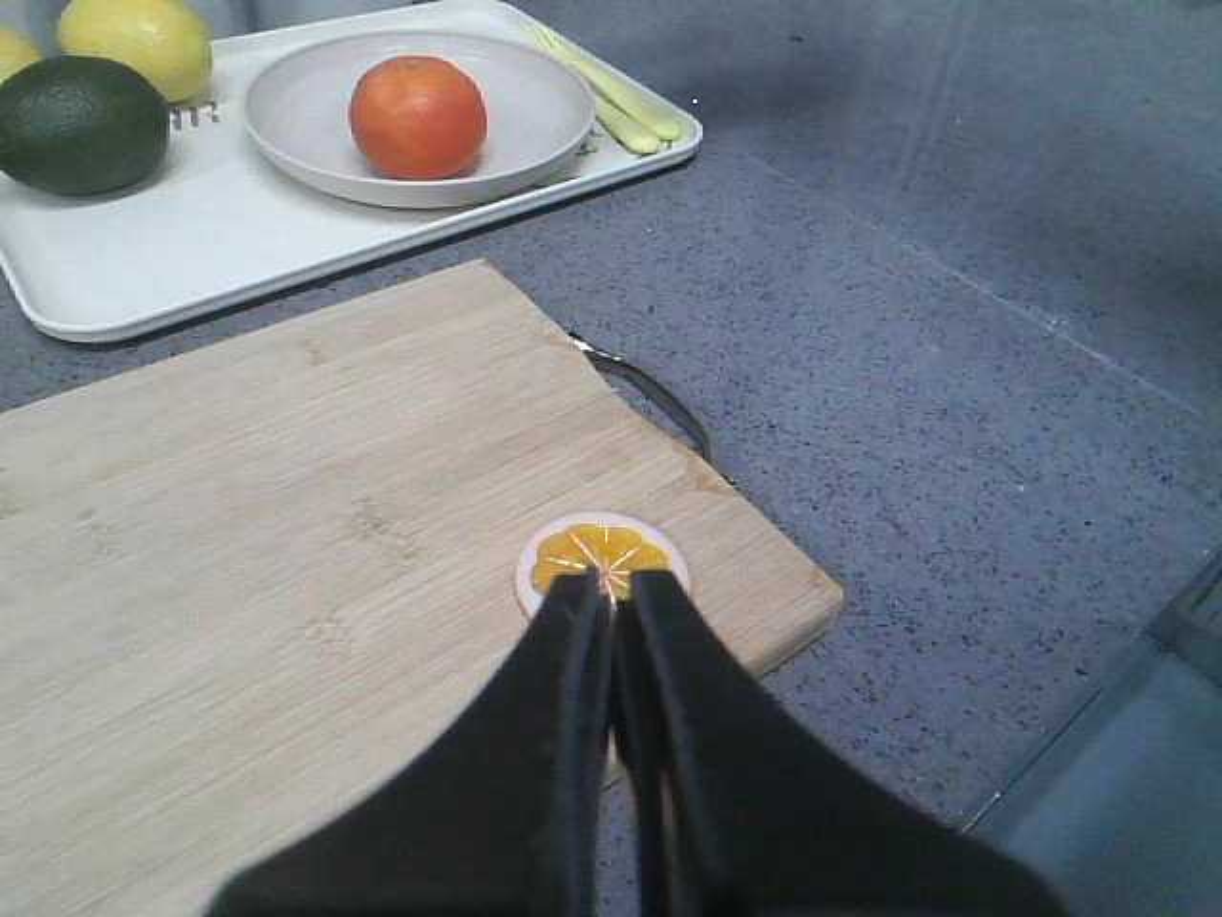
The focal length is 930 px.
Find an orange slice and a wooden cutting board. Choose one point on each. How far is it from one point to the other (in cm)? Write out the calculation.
Orange slice: pixel (613, 543), depth ≈ 32.0 cm
Wooden cutting board: pixel (264, 530), depth ≈ 32.4 cm
Offset across the image ≈ 12.0 cm
Depth offset = 32.4 - 32.0 = 0.4 cm
Distance = sqrt(offset across the image^2 + depth offset^2) = sqrt(12.0^2 + 0.4^2) = 12.0 cm
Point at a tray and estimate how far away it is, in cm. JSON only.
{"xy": [222, 234], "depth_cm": 47.3}
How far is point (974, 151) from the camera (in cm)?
58.6
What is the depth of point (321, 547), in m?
0.319
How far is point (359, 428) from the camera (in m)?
0.361
